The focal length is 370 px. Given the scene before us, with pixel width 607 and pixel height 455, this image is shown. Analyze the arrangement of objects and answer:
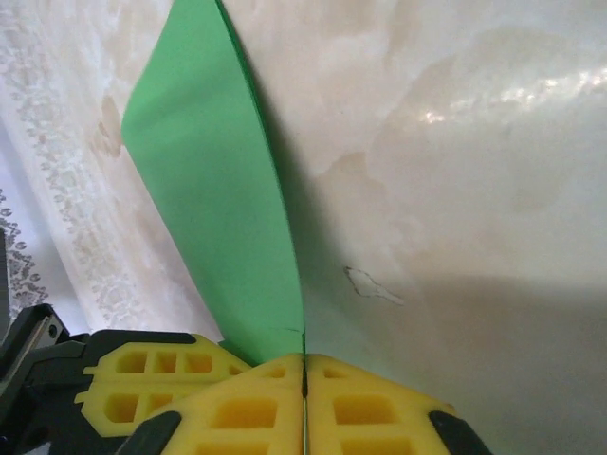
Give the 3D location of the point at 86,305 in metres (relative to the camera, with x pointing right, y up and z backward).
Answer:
(-0.339, -0.116, -0.578)

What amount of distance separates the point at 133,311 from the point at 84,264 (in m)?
0.168

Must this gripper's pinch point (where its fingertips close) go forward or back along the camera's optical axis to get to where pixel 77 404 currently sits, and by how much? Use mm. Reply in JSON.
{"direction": "forward", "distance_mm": 27}

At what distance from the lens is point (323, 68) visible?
0.075 metres

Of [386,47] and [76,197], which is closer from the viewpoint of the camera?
[386,47]

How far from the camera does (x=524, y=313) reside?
6.1 cm

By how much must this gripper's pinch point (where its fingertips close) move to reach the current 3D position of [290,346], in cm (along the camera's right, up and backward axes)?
(-0.5, -0.2, -2.7)

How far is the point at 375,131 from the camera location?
7.1cm

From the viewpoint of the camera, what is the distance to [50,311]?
164 millimetres

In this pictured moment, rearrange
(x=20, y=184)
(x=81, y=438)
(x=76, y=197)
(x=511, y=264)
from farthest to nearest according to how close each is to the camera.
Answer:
(x=20, y=184), (x=76, y=197), (x=81, y=438), (x=511, y=264)

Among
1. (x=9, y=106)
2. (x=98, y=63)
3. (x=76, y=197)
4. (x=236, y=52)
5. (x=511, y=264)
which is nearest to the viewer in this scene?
(x=511, y=264)

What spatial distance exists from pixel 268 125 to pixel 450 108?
0.048 meters

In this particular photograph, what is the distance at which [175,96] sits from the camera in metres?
0.121

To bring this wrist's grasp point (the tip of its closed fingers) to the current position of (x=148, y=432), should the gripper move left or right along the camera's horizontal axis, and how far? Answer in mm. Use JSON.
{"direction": "left", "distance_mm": 25}

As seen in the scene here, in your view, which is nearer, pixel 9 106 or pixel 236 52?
pixel 236 52

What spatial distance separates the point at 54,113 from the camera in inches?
10.89

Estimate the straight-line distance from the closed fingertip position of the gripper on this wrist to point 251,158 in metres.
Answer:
0.057

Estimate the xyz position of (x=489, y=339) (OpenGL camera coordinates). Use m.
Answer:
(0.034, -0.020, -0.068)

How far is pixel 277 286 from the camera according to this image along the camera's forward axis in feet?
0.373

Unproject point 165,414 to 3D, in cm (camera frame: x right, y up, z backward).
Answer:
(-2.4, -3.1, -6.3)

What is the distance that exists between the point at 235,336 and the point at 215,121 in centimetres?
8.8

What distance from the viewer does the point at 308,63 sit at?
77 mm

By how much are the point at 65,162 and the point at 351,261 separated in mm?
311

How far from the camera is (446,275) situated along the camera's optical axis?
0.070 metres

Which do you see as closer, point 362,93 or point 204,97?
point 362,93

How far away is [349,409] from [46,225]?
2.319 ft
